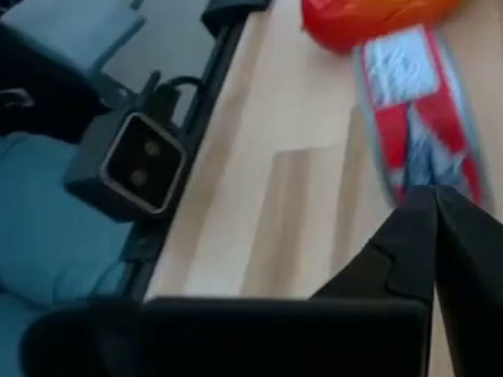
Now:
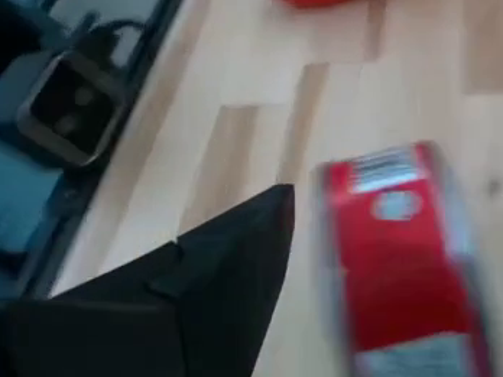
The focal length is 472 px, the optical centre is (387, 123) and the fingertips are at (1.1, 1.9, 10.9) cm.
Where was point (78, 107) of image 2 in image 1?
[149, 159]
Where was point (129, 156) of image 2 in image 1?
[193, 205]
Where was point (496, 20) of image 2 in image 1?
out of view
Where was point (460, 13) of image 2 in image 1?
[498, 46]
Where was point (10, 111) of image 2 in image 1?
[95, 168]
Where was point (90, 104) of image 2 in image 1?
[158, 155]
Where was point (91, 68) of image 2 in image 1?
[158, 123]
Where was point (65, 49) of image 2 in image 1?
[136, 107]
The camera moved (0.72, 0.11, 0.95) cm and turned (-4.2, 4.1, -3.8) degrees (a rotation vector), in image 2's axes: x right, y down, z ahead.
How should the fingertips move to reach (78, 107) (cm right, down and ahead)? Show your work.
Same point in image 1: (149, 159)
Lens distortion: small
Without the rotation = (149, 159) rotated by (4.2, -4.1, 3.8) degrees = (105, 107)
Parallax in x = 105 - 78 = 27 px
Pixels from centre = 105 - 387 = -282 px
Depth = (focal length * move right - pixels from centre * move ahead) / parallax = (472 * 0.72 - (-282) * 0.95) / 27 = (339.84 - (-267.9)) / 27 = 607.74 / 27 = 22.5 cm
Right of the camera: about -14.9 cm
Down from the camera: about -0.8 cm
Offset = (right, down, depth) - fingertips = (-14.9, -0.8, 22.5) - (1.1, 1.9, 10.9) = (-16.0, -2.7, 11.6) cm
Would closing now pinch that exact spot? no
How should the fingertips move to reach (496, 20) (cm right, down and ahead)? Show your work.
Same point in image 1: out of view, so can't triangulate
Estimated depth: about 25.1 cm
Right of the camera = (x - centre x) * depth / focal length = (496 - 387) * 25.1 / 472 = 5.8 cm
Down from the camera = (y - centre y) * depth / focal length = (20 - 123) * 25.1 / 472 = -5.5 cm
Offset = (right, down, depth) - fingertips = (5.8, -5.5, 25.1) - (1.1, 1.9, 10.9) = (4.7, -7.4, 14.2) cm
Would closing now pinch that exact spot? no
